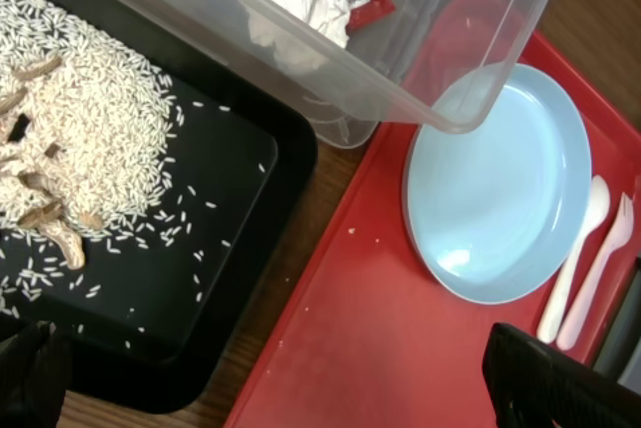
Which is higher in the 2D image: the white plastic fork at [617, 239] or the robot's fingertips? the white plastic fork at [617, 239]
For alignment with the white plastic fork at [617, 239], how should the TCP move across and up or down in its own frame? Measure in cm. right: 31.5 and down: 14.3
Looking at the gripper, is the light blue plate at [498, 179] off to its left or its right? right
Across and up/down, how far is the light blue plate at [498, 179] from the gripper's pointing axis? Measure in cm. right: 17.9 and down: 7.3
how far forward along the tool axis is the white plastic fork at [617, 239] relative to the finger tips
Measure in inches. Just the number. 10.6
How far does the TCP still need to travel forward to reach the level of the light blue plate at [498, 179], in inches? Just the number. 9.9
